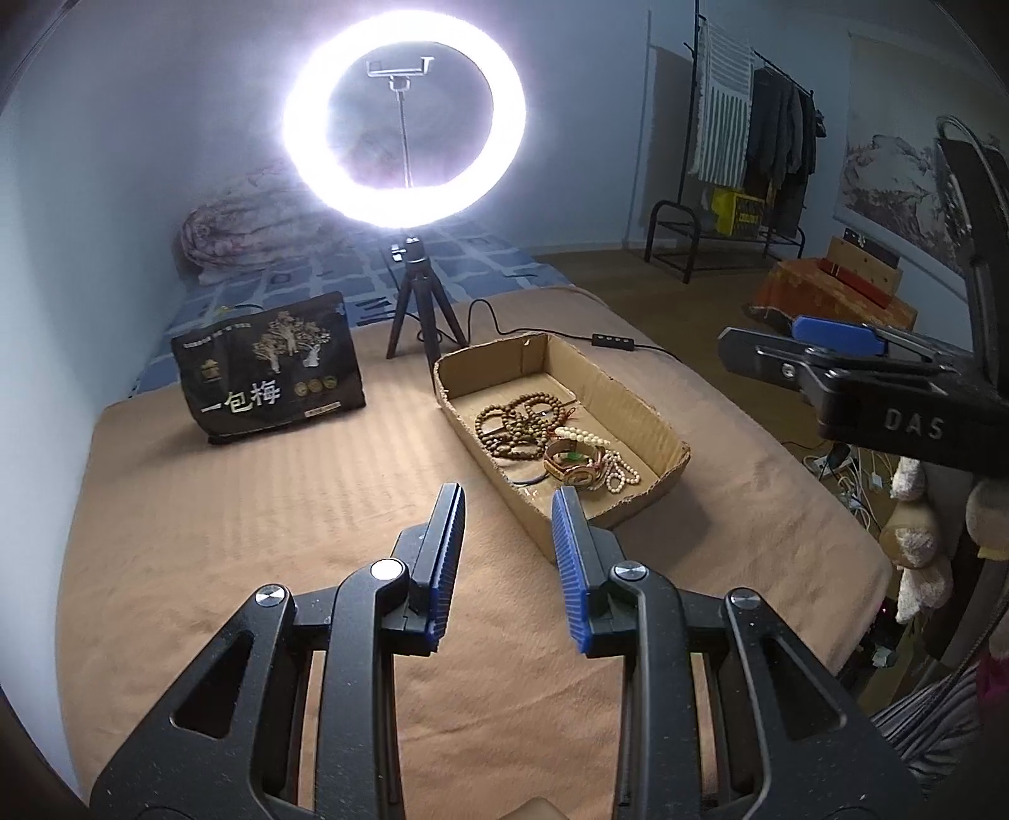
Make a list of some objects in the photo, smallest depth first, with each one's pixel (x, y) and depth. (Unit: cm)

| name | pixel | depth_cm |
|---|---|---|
| ring light | [306, 113] | 28.1 |
| white pearl bracelet | [618, 474] | 38.6 |
| black snack bag | [243, 375] | 39.1 |
| black tripod | [420, 281] | 45.7 |
| cardboard box | [468, 380] | 48.5 |
| folded blanket | [268, 216] | 88.5 |
| yellow box | [738, 214] | 177.5 |

